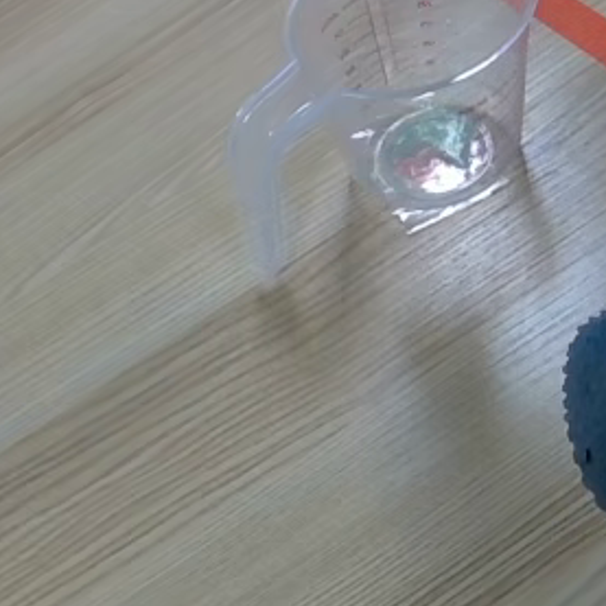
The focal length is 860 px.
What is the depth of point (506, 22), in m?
0.34
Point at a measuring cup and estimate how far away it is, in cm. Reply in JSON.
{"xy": [408, 47], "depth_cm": 37.8}
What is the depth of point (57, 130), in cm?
48.1
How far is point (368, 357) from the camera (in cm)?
34.7
